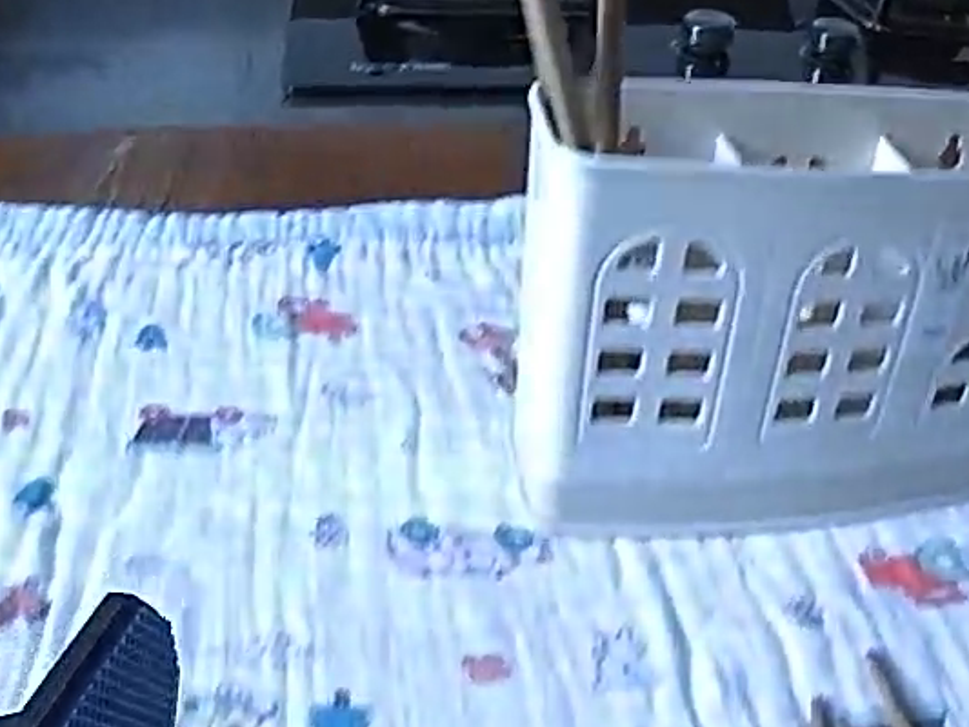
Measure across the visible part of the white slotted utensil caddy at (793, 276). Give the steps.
Actual size ≈ 15.5 cm
Edges: (785, 524), (800, 86)
Apparent size = √((800 - 785)² + (524 - 86)²) = 438 px
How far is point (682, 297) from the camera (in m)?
0.338
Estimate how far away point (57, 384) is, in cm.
41.8
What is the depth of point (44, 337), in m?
0.444
